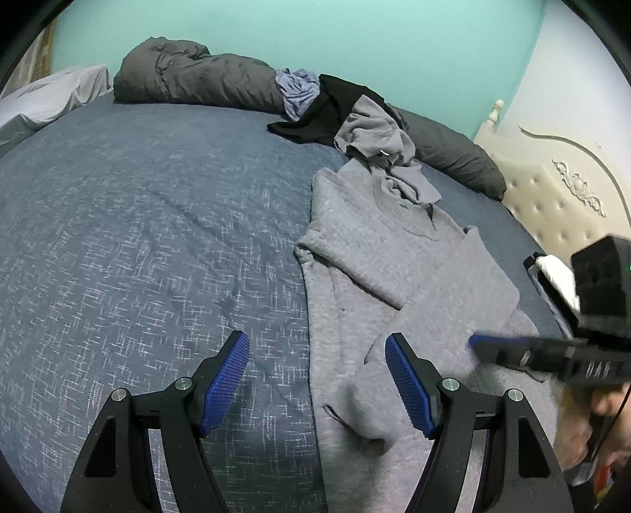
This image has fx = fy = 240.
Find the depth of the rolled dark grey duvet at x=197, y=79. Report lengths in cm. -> 51.0 cm
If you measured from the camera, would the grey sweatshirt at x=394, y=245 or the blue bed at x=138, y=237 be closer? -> the blue bed
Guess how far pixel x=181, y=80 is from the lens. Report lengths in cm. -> 49.4 cm
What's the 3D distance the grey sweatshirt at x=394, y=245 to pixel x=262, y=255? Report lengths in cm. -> 19.7 cm
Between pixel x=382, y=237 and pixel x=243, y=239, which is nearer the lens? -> pixel x=243, y=239
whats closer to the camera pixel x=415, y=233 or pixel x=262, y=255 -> pixel x=262, y=255
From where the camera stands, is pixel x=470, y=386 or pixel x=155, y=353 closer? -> pixel x=155, y=353
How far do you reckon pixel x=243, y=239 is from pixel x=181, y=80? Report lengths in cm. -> 68.8 cm
